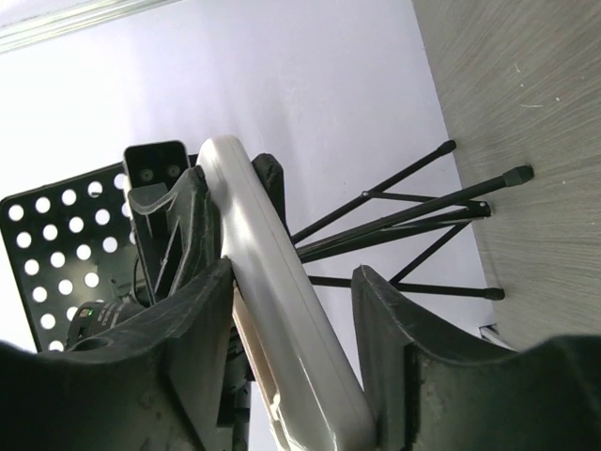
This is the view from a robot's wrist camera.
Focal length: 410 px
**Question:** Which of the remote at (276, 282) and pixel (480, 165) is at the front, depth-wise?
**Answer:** remote at (276, 282)

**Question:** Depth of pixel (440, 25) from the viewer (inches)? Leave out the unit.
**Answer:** 21.3

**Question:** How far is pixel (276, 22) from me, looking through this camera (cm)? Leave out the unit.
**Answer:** 72.2

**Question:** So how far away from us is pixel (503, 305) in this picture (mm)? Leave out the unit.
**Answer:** 572

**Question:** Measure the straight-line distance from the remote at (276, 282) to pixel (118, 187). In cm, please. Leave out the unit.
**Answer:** 54.8

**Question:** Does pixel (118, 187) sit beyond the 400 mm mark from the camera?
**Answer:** Yes.

